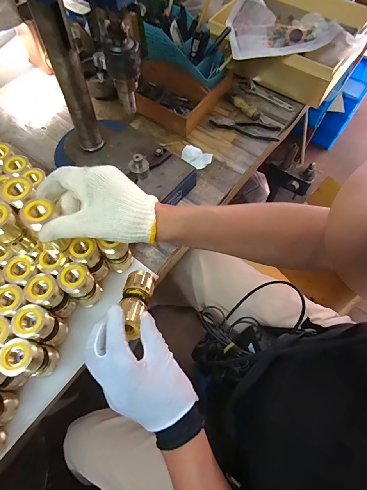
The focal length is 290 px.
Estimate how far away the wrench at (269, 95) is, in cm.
68.5
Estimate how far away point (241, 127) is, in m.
0.634
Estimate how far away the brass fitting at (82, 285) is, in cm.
42.3
